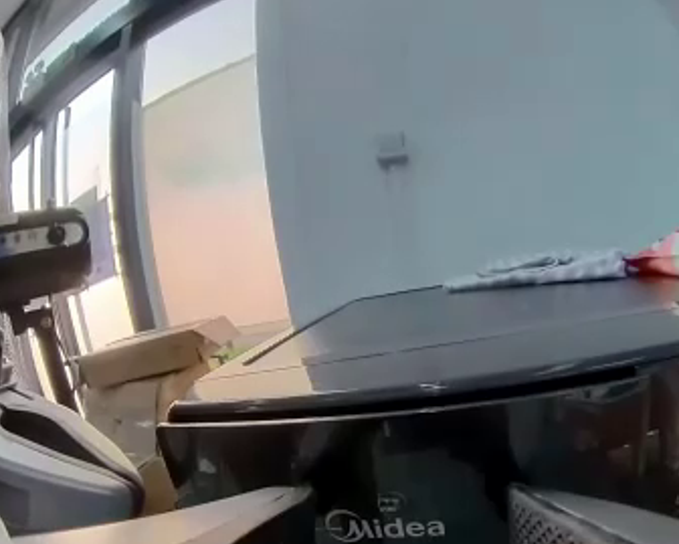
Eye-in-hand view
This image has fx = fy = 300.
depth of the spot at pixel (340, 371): 119 mm.
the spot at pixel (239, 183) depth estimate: 1386 mm.
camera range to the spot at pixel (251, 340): 1273 mm.
